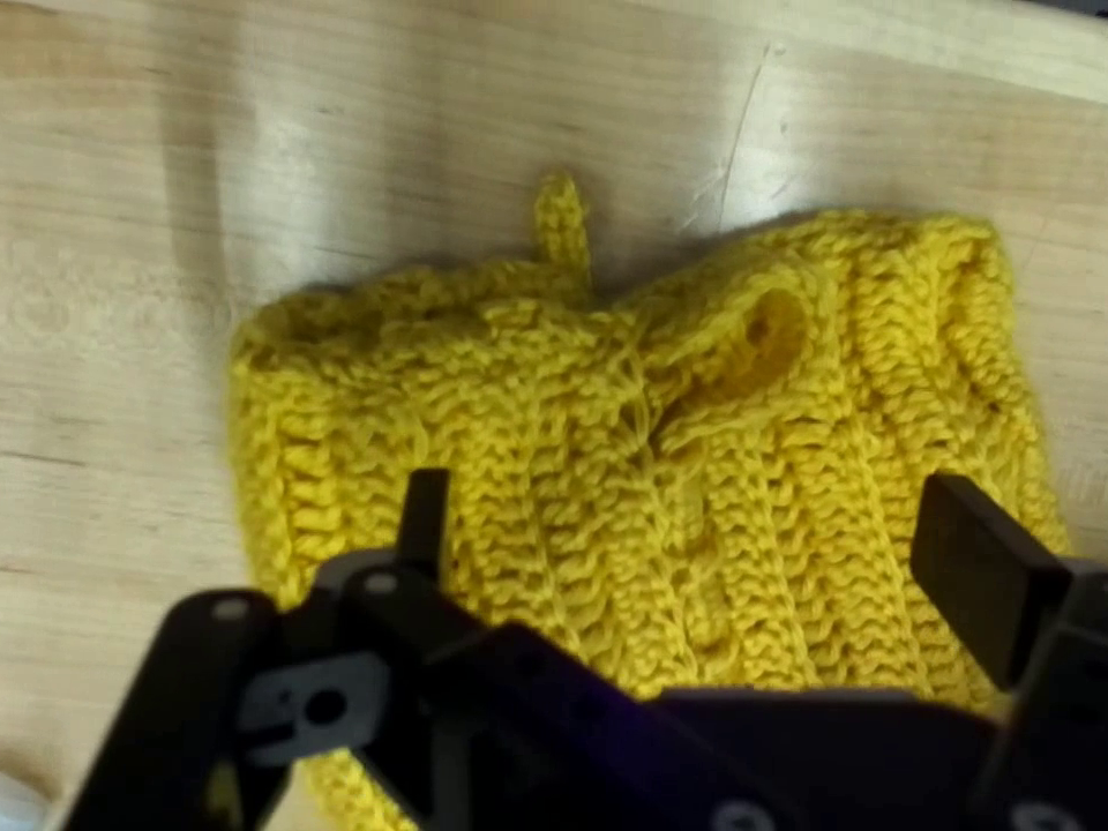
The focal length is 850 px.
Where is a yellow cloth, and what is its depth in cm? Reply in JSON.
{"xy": [694, 434], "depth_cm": 18.8}
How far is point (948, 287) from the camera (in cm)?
20.2
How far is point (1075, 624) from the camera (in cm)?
10.3
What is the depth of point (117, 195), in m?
0.20
